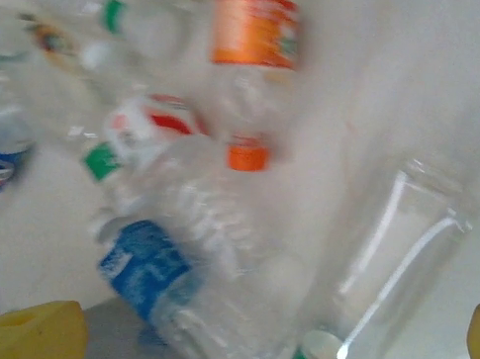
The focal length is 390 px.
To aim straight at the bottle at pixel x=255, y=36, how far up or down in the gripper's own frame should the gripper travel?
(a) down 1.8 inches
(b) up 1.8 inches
b

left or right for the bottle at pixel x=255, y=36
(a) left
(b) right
a

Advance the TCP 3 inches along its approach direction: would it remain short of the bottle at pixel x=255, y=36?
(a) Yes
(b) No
a

